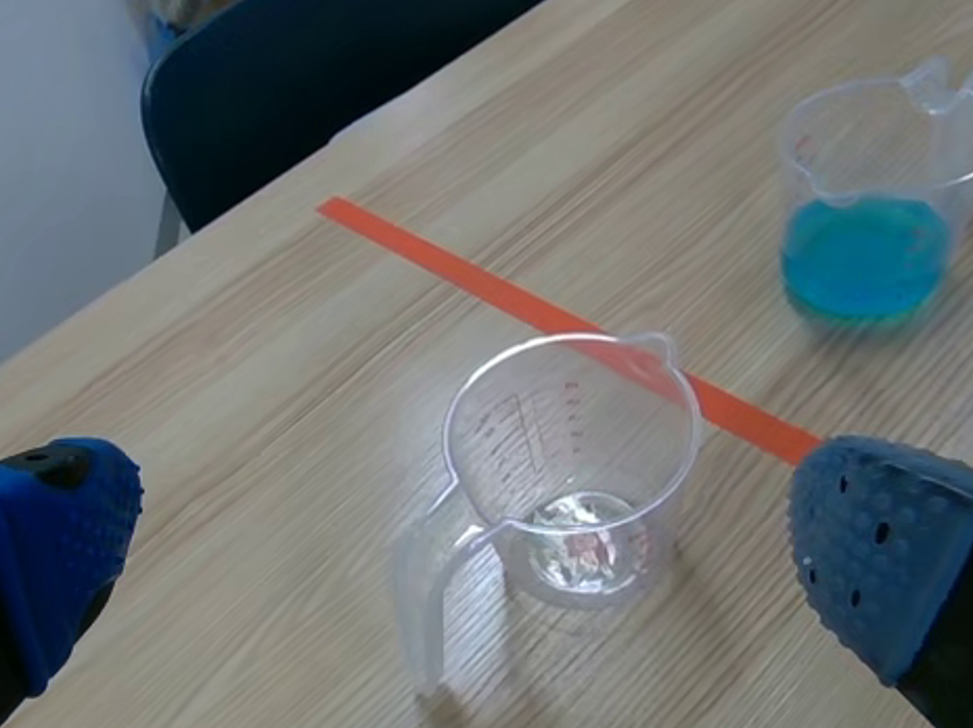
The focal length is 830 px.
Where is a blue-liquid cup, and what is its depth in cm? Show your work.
Location: (892, 160)
Opposite edges: (897, 79), (901, 315)
Apparent size = √((901 - 897)² + (315 - 79)²) = 236 px
True size ≈ 11.3 cm
Depth = focal length × true size / apparent size = 830 × 11.3 / 236 = 39.7 cm
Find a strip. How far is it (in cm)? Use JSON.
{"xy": [725, 411], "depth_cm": 39.6}
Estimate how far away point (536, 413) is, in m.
0.354
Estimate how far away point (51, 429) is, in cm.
50.0
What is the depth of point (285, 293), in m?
0.535
